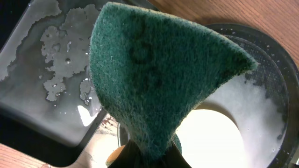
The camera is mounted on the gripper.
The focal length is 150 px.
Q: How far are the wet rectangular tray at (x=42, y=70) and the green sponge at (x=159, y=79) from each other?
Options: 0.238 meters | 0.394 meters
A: 0.238 meters
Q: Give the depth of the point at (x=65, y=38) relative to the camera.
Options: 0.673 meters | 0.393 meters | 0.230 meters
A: 0.230 meters
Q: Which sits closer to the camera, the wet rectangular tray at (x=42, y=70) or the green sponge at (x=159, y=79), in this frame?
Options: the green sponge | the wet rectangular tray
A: the green sponge
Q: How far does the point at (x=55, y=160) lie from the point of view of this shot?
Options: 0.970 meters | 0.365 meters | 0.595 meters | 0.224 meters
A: 0.224 meters
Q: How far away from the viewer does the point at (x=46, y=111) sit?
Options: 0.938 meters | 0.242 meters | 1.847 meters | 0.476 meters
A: 0.242 meters
